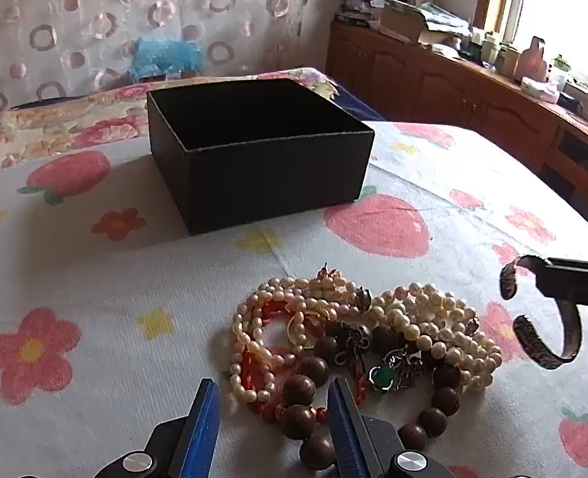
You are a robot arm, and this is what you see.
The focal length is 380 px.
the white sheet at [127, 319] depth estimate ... 17.2 centimeters
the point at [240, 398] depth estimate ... 14.7 centimeters
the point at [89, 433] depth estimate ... 12.4 centimeters
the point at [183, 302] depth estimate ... 18.5 centimeters
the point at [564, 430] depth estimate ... 14.7 centimeters
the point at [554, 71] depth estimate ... 124.5 centimeters
